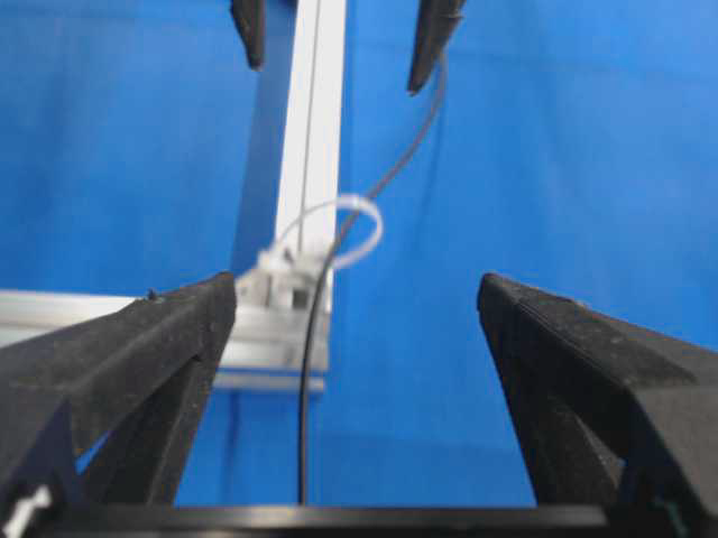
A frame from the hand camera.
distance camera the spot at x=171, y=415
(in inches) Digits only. 5.0
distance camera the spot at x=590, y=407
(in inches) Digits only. 3.8
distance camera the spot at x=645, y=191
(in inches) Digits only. 17.5
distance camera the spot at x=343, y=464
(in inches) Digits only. 12.8
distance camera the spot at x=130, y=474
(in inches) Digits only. 4.6
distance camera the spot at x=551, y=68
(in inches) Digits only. 19.8
